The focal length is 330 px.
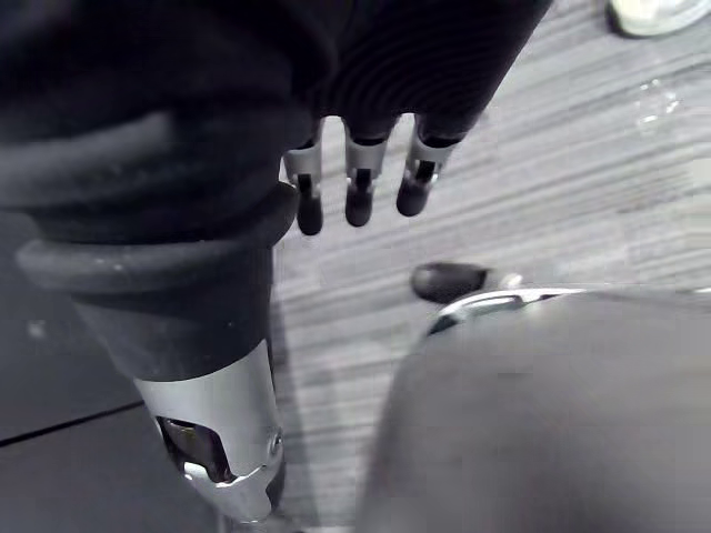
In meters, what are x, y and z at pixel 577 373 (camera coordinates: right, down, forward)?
(0.082, 0.034, 0.120)

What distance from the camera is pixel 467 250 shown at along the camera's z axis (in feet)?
1.843

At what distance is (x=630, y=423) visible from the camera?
0.095 metres

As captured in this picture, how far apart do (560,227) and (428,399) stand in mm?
498

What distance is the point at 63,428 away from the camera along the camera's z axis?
28.2cm

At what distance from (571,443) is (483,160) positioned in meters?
0.552

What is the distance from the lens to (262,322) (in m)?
0.077

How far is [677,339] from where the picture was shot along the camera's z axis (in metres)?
0.120

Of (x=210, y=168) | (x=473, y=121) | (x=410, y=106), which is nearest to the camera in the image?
(x=210, y=168)

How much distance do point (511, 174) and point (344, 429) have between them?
524mm

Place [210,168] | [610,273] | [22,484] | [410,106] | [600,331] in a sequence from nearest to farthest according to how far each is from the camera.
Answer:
1. [210,168]
2. [410,106]
3. [600,331]
4. [22,484]
5. [610,273]

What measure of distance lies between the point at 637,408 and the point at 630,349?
0.105 feet

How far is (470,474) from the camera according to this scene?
10.1cm

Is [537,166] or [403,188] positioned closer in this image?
[403,188]

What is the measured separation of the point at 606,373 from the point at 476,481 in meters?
0.060

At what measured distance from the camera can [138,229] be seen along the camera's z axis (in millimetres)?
51

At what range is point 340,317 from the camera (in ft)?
2.069

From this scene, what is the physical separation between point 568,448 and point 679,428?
0.094 ft

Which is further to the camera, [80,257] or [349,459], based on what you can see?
[349,459]

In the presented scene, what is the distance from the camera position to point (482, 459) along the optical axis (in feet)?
0.340

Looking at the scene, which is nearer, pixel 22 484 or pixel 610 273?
pixel 22 484

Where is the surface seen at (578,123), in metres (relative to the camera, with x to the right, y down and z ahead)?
(0.358, -0.238, 0.519)

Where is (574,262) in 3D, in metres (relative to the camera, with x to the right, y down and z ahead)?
(0.345, -0.023, 0.508)
